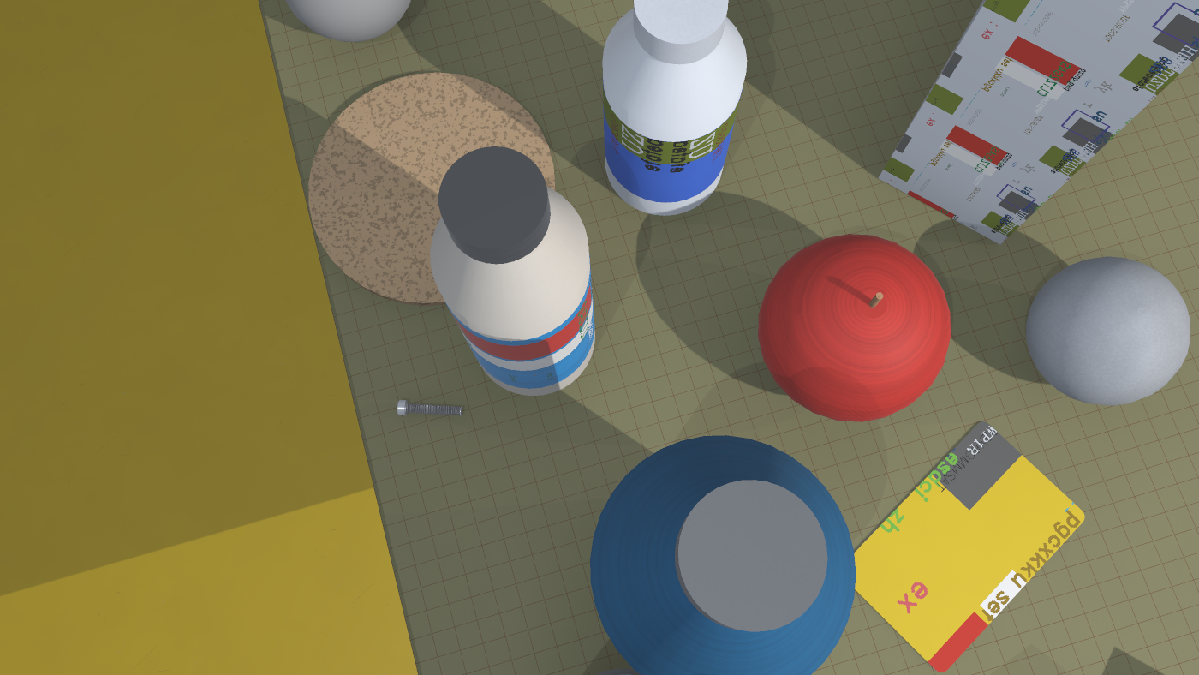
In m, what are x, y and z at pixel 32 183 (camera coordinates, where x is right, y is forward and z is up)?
(-0.627, 1.178, 0.170)

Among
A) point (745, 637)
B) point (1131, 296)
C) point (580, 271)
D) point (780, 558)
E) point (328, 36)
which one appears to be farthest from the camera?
point (328, 36)

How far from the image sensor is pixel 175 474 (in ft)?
3.594

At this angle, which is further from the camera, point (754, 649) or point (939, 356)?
point (939, 356)

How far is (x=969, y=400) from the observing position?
430mm

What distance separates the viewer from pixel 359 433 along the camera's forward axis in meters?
1.103

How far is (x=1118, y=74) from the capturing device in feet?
1.042

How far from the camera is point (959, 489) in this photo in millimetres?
421

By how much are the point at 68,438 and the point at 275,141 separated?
15.08 inches

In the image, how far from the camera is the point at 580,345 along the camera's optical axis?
394 mm

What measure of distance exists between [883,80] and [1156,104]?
118mm

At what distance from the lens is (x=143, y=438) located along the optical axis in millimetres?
1105

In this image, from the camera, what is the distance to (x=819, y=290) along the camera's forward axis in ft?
1.242

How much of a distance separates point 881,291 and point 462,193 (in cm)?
16.1

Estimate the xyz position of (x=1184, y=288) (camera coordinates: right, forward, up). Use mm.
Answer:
(242, 440, 20)

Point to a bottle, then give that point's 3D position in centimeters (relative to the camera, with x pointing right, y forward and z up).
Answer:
[671, 102], at (2.4, 36.1, 8.0)

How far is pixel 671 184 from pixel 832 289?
81mm

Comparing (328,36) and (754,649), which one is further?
(328,36)
